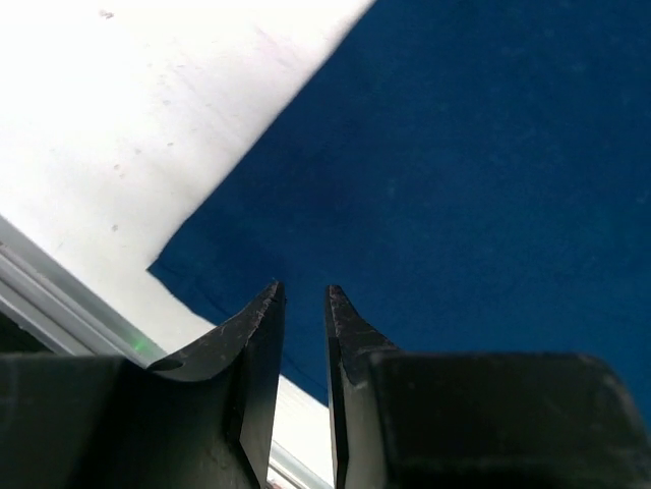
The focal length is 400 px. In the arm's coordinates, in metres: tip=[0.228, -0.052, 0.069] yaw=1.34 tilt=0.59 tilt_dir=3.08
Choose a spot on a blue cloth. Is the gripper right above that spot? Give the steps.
Blue cloth: pixel (455, 173)
Going straight down, the gripper lands at: (320, 248)
Offset right in the picture: about 0.062 m
Offset up in the picture: about 0.039 m
Picture right, in the arm's axes = (cos(yaw), sin(yaw)) = (cos(1.34), sin(1.34)) = (0.229, 0.973)
Picture up, in the arm's axes = (-sin(yaw), cos(yaw)) = (-0.973, 0.229)
Move = offset right * picture right + offset up * picture up = 0.062 * (0.229, 0.973) + 0.039 * (-0.973, 0.229) = (-0.024, 0.069) m
New position = tip + move = (0.228, -0.052) + (-0.024, 0.069) = (0.204, 0.017) m
Distance to move = sqrt((-0.024)^2 + 0.069^2) = 0.073 m
Lined up (within 0.02 m)? 0.073 >= 0.02, so no
